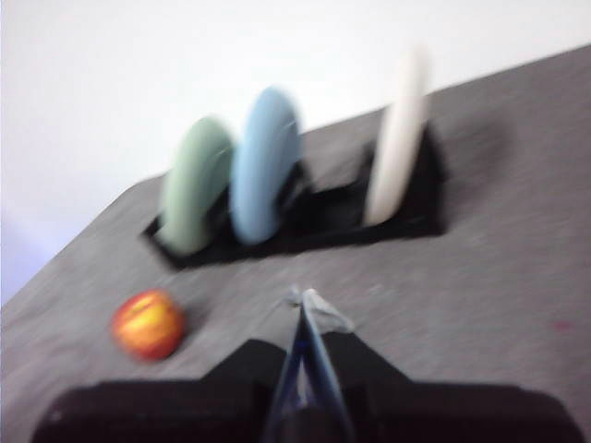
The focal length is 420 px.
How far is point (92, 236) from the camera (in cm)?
90.2
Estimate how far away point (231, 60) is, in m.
0.804
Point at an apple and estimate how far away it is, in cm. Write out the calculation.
Position in the image: (149, 322)
Edges: (126, 302), (174, 349)
Size in pixels = √((174 - 126)² + (349 - 302)²) = 67 px
True size ≈ 7.6 cm
Distance = focal length · true size / size in pixels = 420 · 7.6 / 67 = 47.6 cm
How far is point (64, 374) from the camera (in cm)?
53.1
